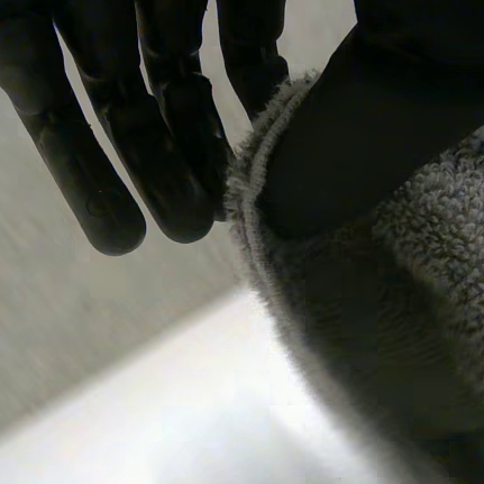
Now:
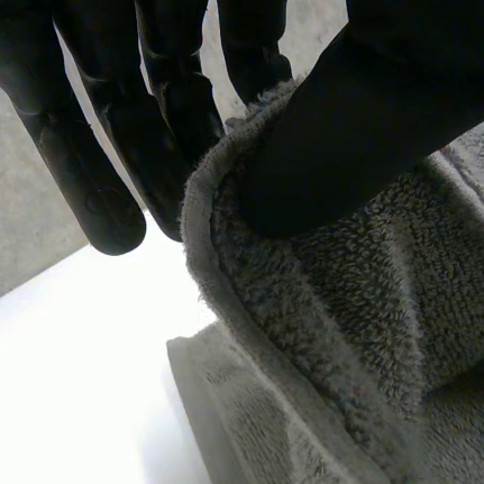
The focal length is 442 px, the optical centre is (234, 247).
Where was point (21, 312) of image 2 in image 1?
[119, 396]
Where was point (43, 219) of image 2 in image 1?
[140, 294]
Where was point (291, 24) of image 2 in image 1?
hidden
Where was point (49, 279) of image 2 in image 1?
[145, 358]
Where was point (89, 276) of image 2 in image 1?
[189, 359]
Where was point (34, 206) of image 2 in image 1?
[132, 280]
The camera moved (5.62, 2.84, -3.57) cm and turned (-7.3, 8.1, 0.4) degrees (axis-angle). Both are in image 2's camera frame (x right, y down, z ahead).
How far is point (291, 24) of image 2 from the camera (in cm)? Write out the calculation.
Same point in image 1: hidden, so can't triangulate
Depth ≈ 73.6 cm
